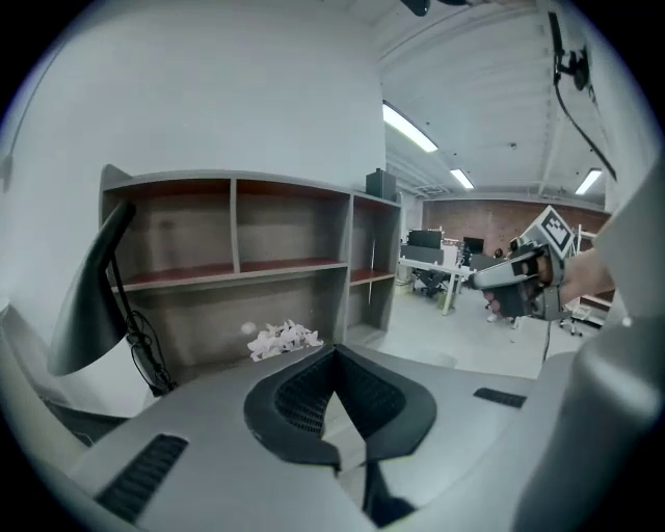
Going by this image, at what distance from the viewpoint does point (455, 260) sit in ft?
6.342

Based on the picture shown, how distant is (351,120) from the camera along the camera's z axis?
54.9 cm

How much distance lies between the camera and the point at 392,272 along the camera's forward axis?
0.644m

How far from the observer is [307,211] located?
52.3 centimetres

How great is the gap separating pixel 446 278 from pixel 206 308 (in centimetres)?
327.8

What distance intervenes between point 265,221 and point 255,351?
1.204 feet

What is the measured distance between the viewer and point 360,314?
0.737 meters

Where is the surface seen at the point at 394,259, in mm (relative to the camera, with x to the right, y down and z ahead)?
(255, -25, 629)

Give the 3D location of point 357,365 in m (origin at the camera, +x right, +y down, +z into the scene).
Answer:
(0.014, 0.058, 0.081)

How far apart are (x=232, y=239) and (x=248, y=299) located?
244 millimetres

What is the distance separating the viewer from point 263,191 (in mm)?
401

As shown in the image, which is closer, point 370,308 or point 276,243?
point 276,243

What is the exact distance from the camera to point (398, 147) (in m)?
2.204

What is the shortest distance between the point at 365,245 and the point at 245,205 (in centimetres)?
49.6

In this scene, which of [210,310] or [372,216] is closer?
[210,310]

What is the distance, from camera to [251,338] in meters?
0.493

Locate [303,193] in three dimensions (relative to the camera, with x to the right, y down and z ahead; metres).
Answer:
(-0.088, -0.215, 0.442)

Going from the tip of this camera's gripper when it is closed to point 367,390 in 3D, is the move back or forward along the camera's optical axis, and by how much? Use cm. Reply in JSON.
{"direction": "back", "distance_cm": 3.8}

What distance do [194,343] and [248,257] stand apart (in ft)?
1.149

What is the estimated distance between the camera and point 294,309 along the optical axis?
0.561 m

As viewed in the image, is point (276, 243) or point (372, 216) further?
point (372, 216)

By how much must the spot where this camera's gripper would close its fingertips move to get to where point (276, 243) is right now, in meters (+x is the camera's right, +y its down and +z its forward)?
(-0.191, -0.124, 0.380)

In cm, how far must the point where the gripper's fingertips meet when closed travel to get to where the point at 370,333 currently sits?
63.1

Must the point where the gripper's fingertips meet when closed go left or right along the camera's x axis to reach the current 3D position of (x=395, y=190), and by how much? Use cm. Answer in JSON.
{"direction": "right", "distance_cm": 24.5}

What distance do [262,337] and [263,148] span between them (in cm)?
55.4
